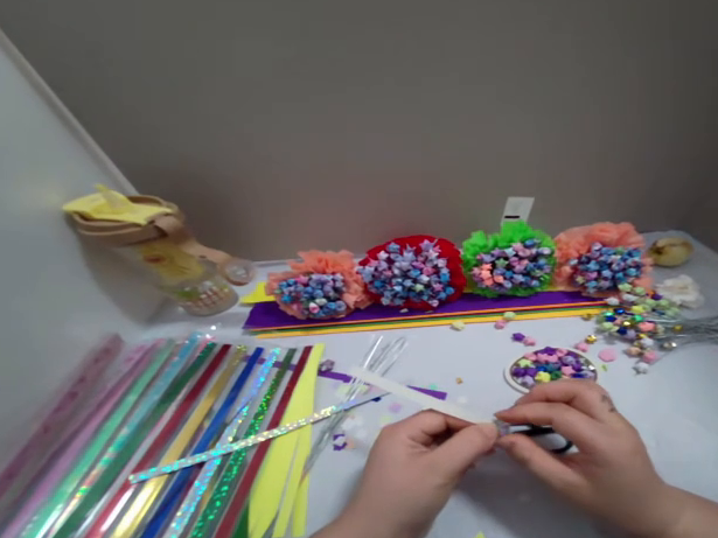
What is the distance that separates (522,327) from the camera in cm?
39.1

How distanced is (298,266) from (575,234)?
1.091 ft

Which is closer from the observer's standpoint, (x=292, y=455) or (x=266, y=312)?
(x=292, y=455)

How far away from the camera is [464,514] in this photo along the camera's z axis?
232 mm

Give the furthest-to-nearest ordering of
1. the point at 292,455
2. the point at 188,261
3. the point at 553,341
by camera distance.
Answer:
the point at 188,261 > the point at 553,341 > the point at 292,455

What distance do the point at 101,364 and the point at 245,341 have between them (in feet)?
0.45

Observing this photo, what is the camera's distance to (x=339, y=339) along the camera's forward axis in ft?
1.43

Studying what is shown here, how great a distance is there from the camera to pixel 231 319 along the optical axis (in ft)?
1.63

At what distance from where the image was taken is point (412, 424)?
22.6cm

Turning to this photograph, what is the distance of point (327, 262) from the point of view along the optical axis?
1.452 feet

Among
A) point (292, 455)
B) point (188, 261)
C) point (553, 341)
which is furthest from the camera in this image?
point (188, 261)

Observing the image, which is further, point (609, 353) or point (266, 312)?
point (266, 312)

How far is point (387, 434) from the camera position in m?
0.23

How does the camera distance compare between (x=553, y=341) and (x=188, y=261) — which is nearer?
(x=553, y=341)

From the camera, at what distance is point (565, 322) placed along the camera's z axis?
1.256 ft

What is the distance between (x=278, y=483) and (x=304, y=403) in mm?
90

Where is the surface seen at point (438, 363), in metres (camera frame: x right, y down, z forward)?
(0.083, 0.135, 0.371)

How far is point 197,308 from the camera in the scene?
514mm

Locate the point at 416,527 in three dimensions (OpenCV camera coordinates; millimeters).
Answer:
(30, 199, 185)

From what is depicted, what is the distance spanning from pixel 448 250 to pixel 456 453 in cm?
29.4

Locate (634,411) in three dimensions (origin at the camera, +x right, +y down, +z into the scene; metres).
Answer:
(0.250, 0.173, 0.269)

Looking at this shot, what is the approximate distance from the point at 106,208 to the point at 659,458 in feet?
1.96

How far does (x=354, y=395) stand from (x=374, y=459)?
144 mm
